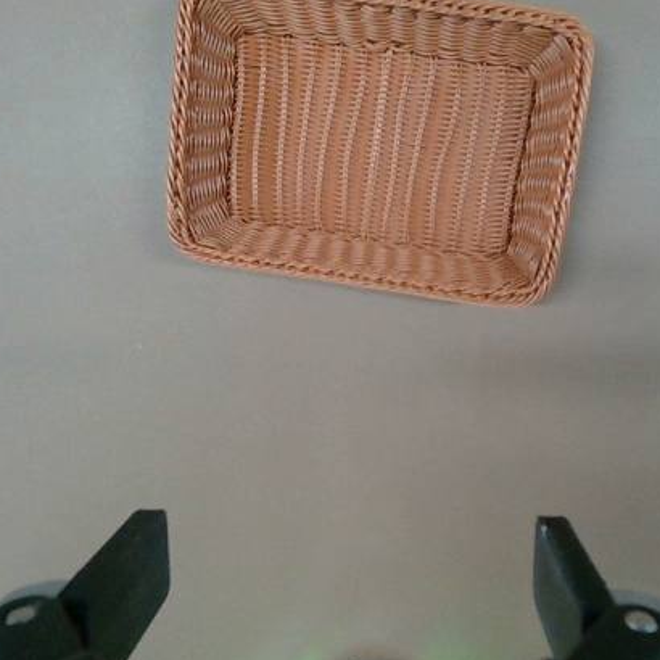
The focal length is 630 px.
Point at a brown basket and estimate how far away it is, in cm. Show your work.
Location: (377, 137)
Edge pixels: (172, 107), (575, 165)
Span in the image = sqrt((575 - 172)**2 + (165 - 107)**2) = 407 px
Actual span ~ 34.4 cm
Distance = focal length * actual span / span in the image = 630 * 34.4 / 407 = 53.2 cm
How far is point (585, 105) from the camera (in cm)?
51.1
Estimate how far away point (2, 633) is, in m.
0.101
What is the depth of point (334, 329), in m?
0.625
